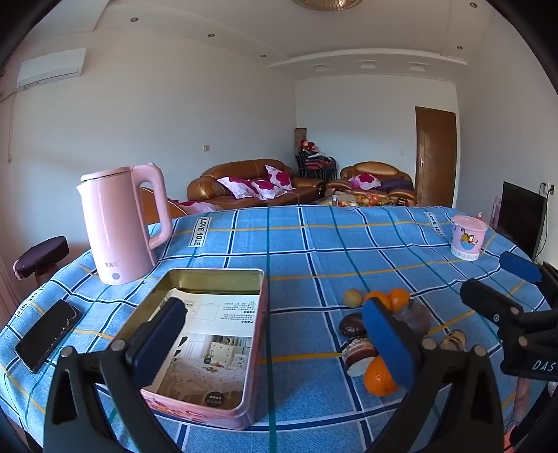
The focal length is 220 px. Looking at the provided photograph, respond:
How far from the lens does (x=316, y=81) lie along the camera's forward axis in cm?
369.4

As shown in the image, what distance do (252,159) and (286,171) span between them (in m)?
0.627

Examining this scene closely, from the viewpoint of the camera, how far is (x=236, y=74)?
8.737 feet

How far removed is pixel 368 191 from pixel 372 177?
0.527m

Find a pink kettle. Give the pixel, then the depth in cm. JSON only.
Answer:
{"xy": [118, 227], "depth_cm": 31.4}

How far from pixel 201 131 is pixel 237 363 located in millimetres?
2927

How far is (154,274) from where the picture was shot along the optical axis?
14.37 inches

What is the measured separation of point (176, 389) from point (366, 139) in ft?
14.846

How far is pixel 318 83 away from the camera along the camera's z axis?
12.091 feet

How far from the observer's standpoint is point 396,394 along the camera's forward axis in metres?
0.137

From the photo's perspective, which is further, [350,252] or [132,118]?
[132,118]

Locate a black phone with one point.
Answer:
(48, 335)

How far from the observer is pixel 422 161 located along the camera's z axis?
10.439 ft

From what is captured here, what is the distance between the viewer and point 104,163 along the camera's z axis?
5.126 feet

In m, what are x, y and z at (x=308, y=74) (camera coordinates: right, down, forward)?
(0.752, -3.494, 3.498)

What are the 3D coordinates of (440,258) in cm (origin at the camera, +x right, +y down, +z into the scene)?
(36.4, 4.4, 35.7)

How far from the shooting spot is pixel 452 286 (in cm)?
26.5

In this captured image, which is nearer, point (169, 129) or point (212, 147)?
point (169, 129)

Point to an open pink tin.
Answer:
[256, 366]

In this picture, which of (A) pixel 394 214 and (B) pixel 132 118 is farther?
(B) pixel 132 118
